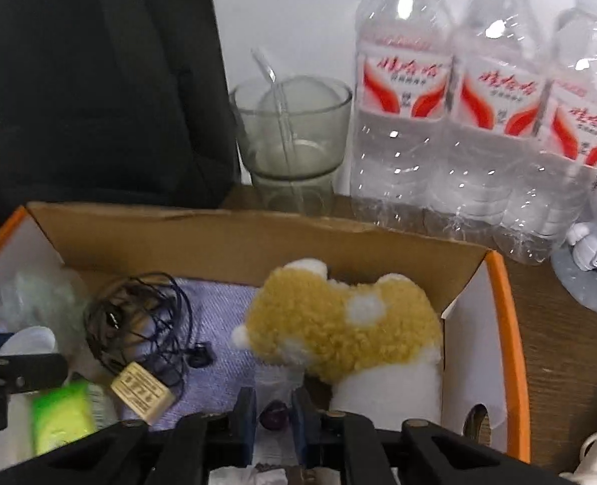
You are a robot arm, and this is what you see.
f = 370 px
1. How far is point (491, 192) away from point (304, 107)?
1. 26 centimeters
2. 15 centimeters
2. 15 centimeters
2. For point (209, 222) and point (491, 192), which is farther from the camera?
1. point (491, 192)
2. point (209, 222)
1. point (491, 192)
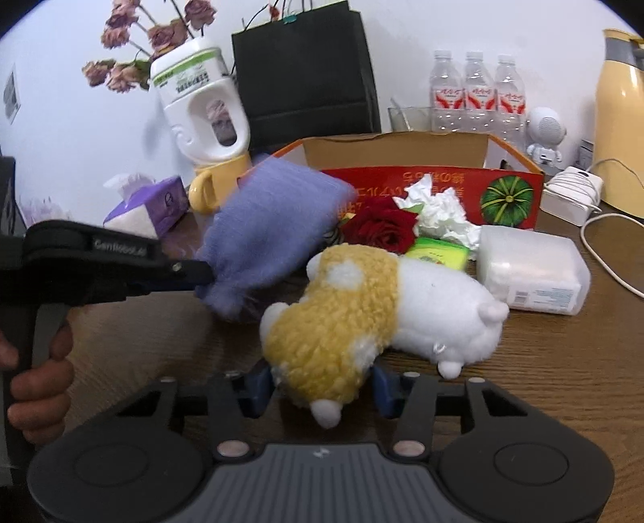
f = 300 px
3. How far is point (110, 279) away from point (89, 433)?
1. 7 centimeters
2. 11 centimeters
2. 11 centimeters
4. For point (246, 65) and point (198, 72), which is farther from the camera?
1. point (198, 72)
2. point (246, 65)
2. point (246, 65)
